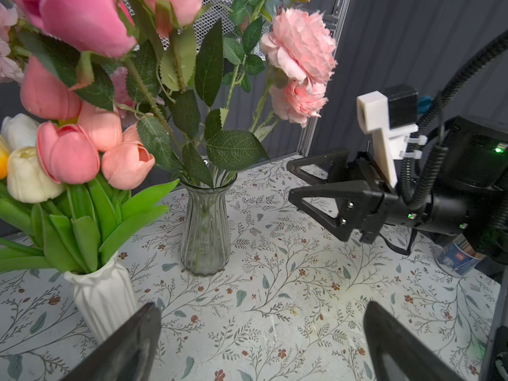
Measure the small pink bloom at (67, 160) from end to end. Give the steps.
Real span ≈ 4.1 cm
Edges: (66, 182), (70, 124)
Apparent span = √((70 − 66)² + (182 − 124)²) = 58 px
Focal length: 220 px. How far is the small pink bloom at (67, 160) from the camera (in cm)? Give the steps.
Distance from the camera = focal length × real span ÷ apparent span = 220 × 4.1 ÷ 58 = 15.6 cm
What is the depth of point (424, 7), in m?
0.585
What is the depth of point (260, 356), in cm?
35.9
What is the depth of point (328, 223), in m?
0.244
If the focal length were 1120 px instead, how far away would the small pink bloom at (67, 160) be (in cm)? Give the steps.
Distance from the camera = focal length × real span ÷ apparent span = 1120 × 4.1 ÷ 58 = 79.2 cm
